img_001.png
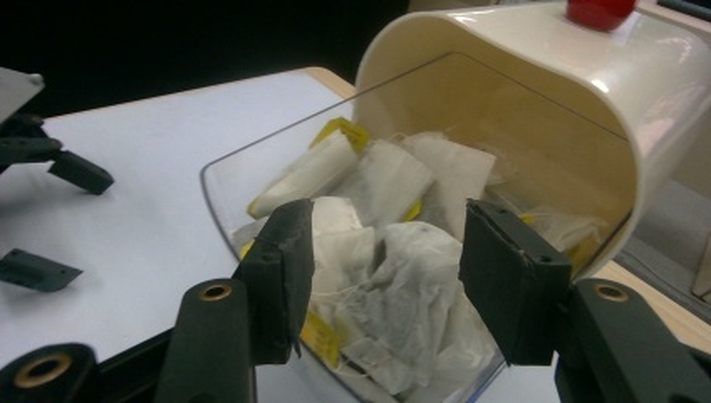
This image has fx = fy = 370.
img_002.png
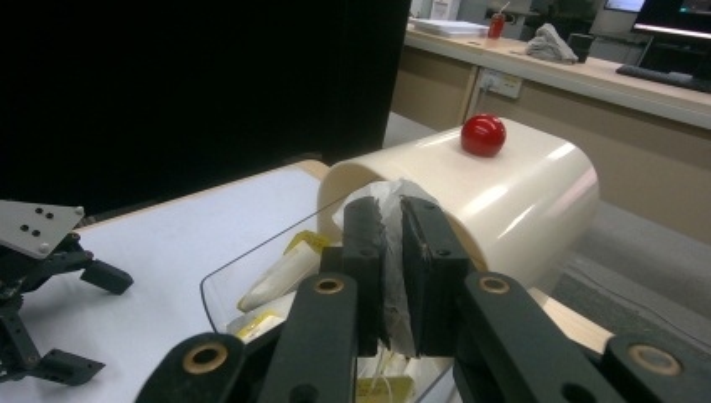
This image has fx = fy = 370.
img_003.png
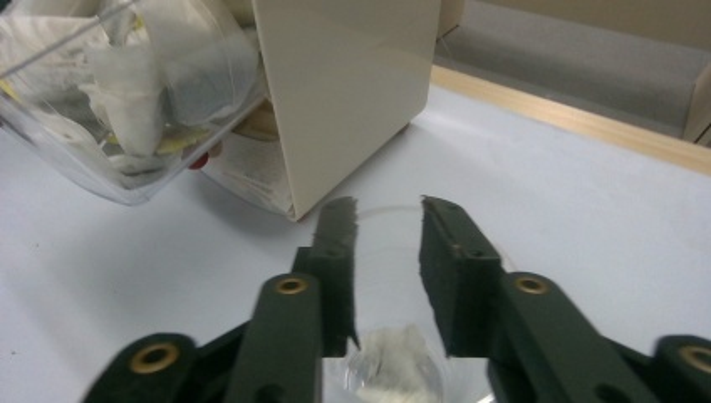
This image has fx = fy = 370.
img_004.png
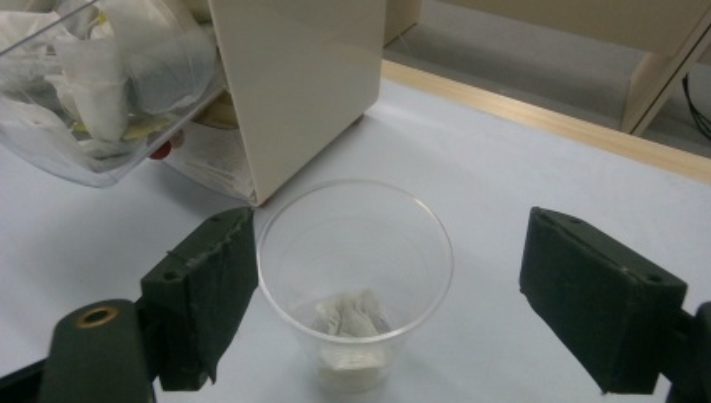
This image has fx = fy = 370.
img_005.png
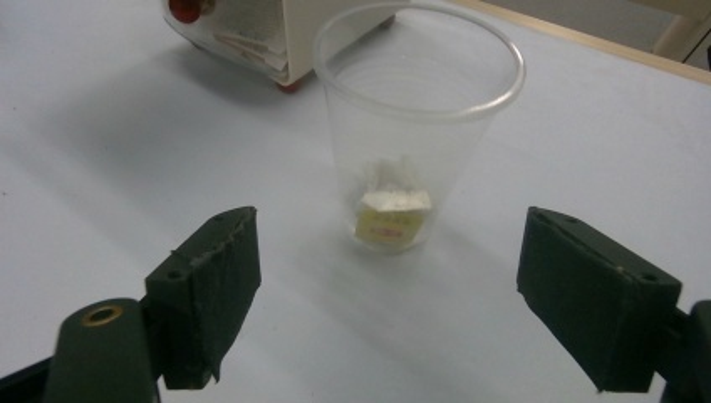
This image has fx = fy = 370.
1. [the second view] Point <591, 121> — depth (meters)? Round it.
about 1.31 m
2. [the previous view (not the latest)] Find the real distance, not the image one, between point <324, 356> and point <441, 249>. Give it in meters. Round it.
about 0.07 m
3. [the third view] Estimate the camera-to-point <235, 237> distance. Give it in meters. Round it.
about 0.24 m
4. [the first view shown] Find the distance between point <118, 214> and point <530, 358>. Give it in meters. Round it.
about 0.33 m
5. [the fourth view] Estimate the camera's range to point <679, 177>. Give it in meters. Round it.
about 0.30 m
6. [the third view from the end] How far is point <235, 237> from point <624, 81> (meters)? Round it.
about 1.97 m
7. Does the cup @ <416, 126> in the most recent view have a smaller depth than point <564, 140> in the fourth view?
yes
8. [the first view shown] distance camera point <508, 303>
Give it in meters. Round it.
about 0.08 m
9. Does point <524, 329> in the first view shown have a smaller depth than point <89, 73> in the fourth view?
yes
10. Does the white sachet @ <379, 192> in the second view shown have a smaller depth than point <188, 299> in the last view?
no
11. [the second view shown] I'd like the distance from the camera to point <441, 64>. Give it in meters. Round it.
about 1.61 m
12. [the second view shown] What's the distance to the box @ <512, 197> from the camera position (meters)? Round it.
about 0.18 m
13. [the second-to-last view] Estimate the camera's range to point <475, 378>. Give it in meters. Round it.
about 0.19 m
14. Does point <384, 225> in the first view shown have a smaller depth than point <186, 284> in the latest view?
no
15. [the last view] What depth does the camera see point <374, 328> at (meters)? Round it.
about 0.16 m
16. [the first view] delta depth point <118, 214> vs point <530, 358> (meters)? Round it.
about 0.23 m
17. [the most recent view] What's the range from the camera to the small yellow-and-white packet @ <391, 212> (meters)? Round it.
about 0.15 m
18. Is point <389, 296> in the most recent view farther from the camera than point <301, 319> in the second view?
yes
